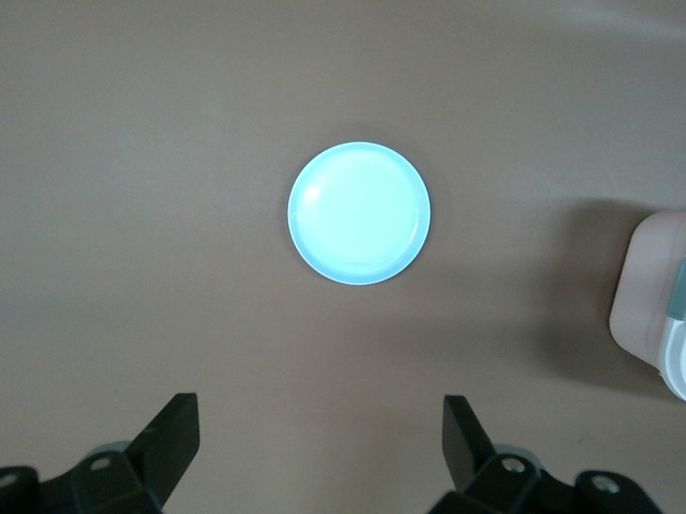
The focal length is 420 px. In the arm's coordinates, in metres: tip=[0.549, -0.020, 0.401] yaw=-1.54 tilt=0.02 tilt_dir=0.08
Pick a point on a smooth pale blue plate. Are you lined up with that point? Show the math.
Smooth pale blue plate: at (358, 203)
Spot straight below the gripper: (339, 287)
Error right in the picture ≈ 0.026 m
Error up in the picture ≈ 0.112 m
Picture right, in the arm's axes = (cos(yaw), sin(yaw)) = (cos(-1.54), sin(-1.54)) = (0.031, -1.000)
Picture up, in the arm's axes = (-sin(yaw), cos(yaw)) = (1.000, 0.031)
Move = error right × picture right + error up × picture up = 0.026 × (0.031, -1.000) + 0.112 × (1.000, 0.031) = (0.113, -0.023) m
New position = tip + move = (0.549, -0.020) + (0.113, -0.023) = (0.662, -0.043) m
Length of the move = √(0.113² + (-0.023)²) = 0.115 m
Lined up (within 0.02 m)? 0.115 ≥ 0.02, so no
